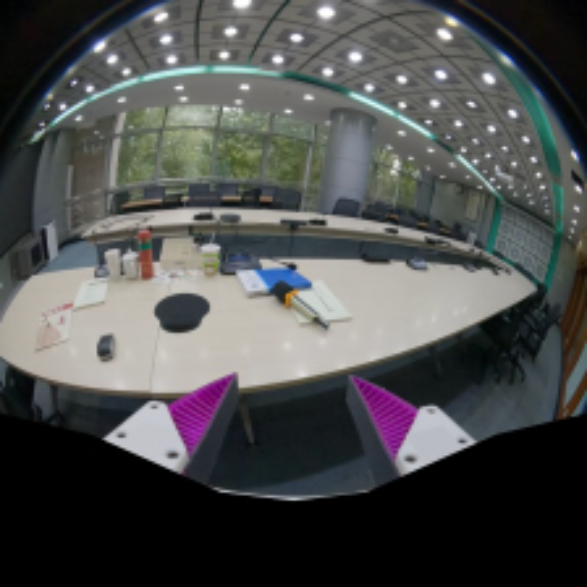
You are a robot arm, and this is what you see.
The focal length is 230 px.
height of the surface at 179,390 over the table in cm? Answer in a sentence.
Measured up from the table, the surface at 179,390 is at 0.0 cm.
